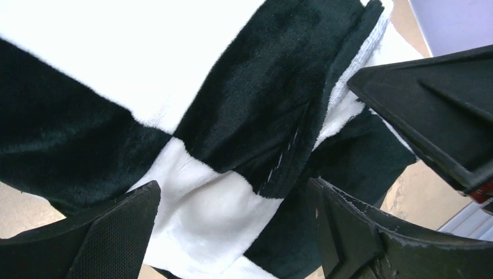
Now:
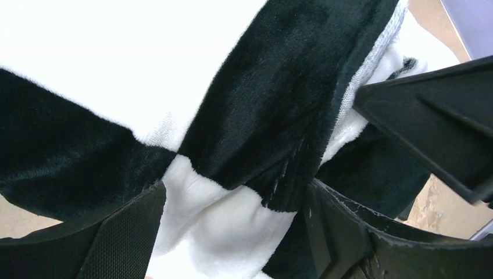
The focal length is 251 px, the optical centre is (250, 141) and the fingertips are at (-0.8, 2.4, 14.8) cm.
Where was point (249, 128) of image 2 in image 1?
[242, 117]
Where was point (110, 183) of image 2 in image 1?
[104, 161]
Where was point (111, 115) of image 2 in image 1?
[110, 95]
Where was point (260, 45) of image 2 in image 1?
[258, 40]
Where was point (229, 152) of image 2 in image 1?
[221, 138]
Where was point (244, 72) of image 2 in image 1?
[241, 63]
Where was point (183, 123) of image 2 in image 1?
[181, 107]
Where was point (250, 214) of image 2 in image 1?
[238, 198]
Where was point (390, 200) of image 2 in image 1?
[364, 193]
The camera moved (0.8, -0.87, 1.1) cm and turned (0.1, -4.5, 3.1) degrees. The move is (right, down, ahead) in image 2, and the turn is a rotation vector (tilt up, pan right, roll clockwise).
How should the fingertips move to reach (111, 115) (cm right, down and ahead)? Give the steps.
Match in image 1: (110, 95)
Lens distortion: small
Corrected for the turn = (110, 95) rotated by (-0.1, 4.5, -3.1) degrees = (133, 104)
Parallax in x = 133 − 111 = 22 px
Pixels from centre = 133 − 250 = -117 px
Depth = (focal length × move right − pixels from centre × move ahead) ÷ parallax = (251 × 0.8 − (-117) × 1.1) ÷ 22 = (200.8 − (-128.7)) ÷ 22 = 329.5 ÷ 22 = 15.0 cm
Right of the camera = (x − centre x) × depth ÷ focal length = (111 − 250) × 15.0 ÷ 251 = -8.3 cm
Down from the camera = (y − centre y) × depth ÷ focal length = (115 − 141) × 15.0 ÷ 251 = -1.6 cm
From the fingertips = (right, down, depth) − fingertips = (-8.3, -1.6, 15.0) − (-0.8, 2.4, 14.8) = (-7.5, -4.0, 0.2) cm
Between the fingers? no
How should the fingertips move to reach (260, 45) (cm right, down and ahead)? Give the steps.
Match in image 1: (258, 40)
Lens distortion: small
Corrected for the turn = (258, 40) rotated by (-0.1, 4.5, -3.1) degrees = (272, 39)
Parallax in x = 272 − 260 = 12 px
Pixels from centre = 272 − 250 = 22 px
Depth = (focal length × move right − pixels from centre × move ahead) ÷ parallax = (251 × 0.8 − 22 × 1.1) ÷ 12 = (200.8 − 24.2) ÷ 12 = 176.6 ÷ 12 = 14.7 cm
Right of the camera = (x − centre x) × depth ÷ focal length = (260 − 250) × 14.7 ÷ 251 = 0.6 cm
Down from the camera = (y − centre y) × depth ÷ focal length = (45 − 141) × 14.7 ÷ 251 = -5.6 cm
From the fingertips = (right, down, depth) − fingertips = (0.6, -5.6, 14.7) − (-0.8, 2.4, 14.8) = (1.4, -8.0, -0.1) cm
Between the fingers? no
